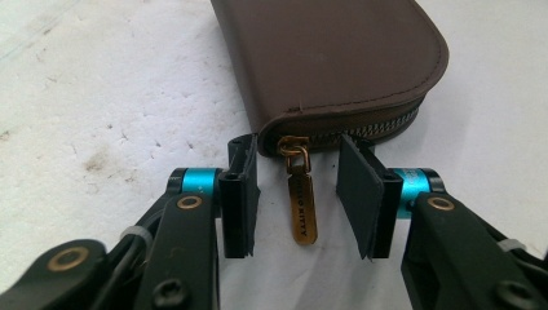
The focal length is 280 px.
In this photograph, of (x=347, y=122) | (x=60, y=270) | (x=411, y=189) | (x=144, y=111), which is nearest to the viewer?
(x=60, y=270)

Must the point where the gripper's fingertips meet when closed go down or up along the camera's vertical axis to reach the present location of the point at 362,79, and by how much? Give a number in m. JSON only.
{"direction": "up", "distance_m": 0.035}

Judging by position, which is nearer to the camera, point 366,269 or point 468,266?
point 468,266

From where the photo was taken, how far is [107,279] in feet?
0.177

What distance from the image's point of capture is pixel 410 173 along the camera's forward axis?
0.080 metres

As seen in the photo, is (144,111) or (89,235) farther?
(144,111)

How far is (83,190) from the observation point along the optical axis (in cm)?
10.9

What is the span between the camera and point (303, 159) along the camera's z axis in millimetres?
101

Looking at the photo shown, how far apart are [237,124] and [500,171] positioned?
11.2 cm

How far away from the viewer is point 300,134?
0.333ft

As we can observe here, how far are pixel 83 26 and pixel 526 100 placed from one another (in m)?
0.235

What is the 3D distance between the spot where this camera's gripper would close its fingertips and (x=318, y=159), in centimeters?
1.1

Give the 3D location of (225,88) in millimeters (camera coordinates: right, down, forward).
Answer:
(-24, -32, 136)

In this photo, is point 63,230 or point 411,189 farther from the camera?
point 63,230

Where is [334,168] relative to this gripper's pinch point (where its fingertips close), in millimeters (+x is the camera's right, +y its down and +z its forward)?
(15, -2, 1)

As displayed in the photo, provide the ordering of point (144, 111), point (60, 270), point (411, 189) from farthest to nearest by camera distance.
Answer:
point (144, 111), point (411, 189), point (60, 270)

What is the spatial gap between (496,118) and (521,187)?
3.5 cm

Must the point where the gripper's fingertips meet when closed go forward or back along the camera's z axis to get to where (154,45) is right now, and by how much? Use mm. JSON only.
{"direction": "forward", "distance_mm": 37}

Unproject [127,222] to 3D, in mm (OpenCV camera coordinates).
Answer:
(-54, 25, 103)

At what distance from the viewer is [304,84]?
0.332 feet

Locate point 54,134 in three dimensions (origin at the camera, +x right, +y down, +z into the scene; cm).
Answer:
(-9.6, -0.9, 12.2)

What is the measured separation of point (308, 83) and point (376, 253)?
0.199 feet

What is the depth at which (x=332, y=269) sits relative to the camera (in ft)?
0.314

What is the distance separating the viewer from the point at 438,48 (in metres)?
0.110

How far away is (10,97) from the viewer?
0.132m

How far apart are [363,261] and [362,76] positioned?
0.066 meters

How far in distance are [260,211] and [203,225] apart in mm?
46
